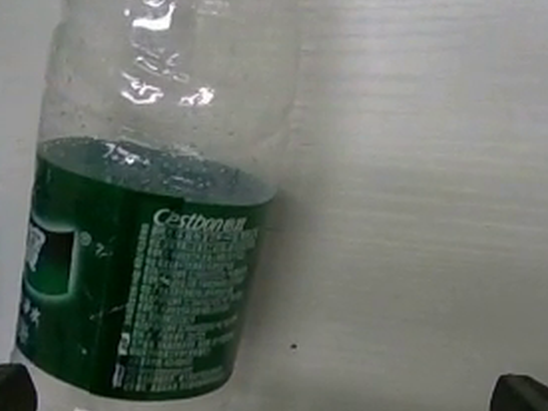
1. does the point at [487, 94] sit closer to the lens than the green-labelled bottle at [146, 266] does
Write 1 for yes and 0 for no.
0
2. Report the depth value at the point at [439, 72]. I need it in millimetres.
222 millimetres
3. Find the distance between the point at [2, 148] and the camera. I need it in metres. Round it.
0.26 metres
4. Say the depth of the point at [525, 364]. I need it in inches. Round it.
9 inches
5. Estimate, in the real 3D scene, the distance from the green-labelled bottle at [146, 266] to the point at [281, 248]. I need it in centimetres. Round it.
6 centimetres
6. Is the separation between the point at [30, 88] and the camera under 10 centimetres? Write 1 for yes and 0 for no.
0
